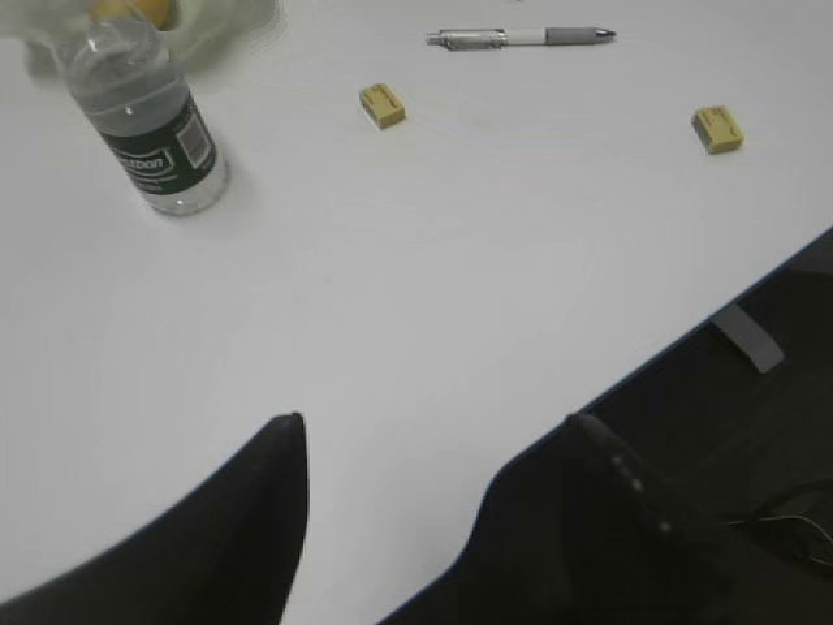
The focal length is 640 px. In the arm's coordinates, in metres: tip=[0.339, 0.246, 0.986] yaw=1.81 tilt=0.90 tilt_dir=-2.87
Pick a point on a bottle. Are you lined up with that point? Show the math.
Bottle: pixel (122, 74)
Spot straight below the gripper: (439, 593)
Gap right in the image: about -0.165 m
Gap up in the image: about 0.237 m
Image right, in the arm's axes = (cos(yaw), sin(yaw)) = (cos(1.81), sin(1.81)) = (-0.237, 0.972)
Image up, in the arm's axes = (-sin(yaw), cos(yaw)) = (-0.972, -0.237)
Move = gap right * image right + gap up * image up = -0.165 * (-0.237, 0.972) + 0.237 * (-0.972, -0.237) = (-0.191, -0.217) m
New position = tip + move = (0.339, 0.246) + (-0.191, -0.217) = (0.148, 0.029) m
Length of the move = sqrt((-0.191)^2 + (-0.217)^2) = 0.289 m
Lined up (within 0.02 m)? 0.289 >= 0.02, so no
